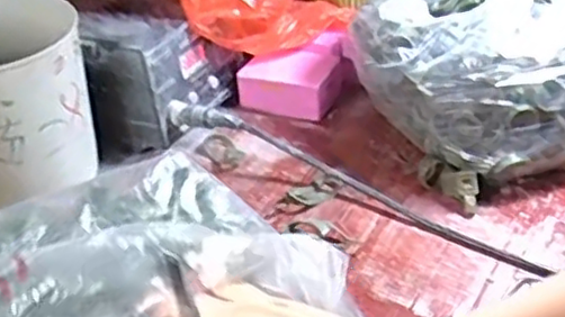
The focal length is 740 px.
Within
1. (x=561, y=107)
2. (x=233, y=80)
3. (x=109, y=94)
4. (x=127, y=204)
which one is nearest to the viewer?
(x=127, y=204)

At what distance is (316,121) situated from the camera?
606 mm

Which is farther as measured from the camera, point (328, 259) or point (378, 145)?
point (378, 145)

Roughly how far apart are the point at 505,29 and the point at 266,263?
25.9 centimetres

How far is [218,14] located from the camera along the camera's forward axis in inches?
22.36

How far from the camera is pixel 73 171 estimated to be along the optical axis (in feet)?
1.777

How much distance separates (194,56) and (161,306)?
27.1cm

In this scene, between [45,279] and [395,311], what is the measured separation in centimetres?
19.2

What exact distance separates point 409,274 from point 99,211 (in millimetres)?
186

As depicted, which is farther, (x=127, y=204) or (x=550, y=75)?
(x=550, y=75)

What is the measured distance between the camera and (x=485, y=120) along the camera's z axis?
48.8 cm

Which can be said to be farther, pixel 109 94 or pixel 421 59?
pixel 109 94

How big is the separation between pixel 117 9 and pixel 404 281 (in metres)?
0.313

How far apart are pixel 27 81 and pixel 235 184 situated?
15.2cm

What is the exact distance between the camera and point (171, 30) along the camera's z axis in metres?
0.555

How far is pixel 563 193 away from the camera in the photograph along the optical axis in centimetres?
50.9

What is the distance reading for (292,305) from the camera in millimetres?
328

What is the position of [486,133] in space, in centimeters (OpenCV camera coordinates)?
(13.9, -1.7, 49.1)

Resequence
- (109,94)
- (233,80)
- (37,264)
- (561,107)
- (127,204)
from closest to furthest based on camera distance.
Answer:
1. (37,264)
2. (127,204)
3. (561,107)
4. (109,94)
5. (233,80)

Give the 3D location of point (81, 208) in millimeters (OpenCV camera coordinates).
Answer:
(-109, 28, 428)

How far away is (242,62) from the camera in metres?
0.626

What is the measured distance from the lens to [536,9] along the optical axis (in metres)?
0.536

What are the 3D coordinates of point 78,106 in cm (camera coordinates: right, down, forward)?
(-13.4, -3.5, 51.7)
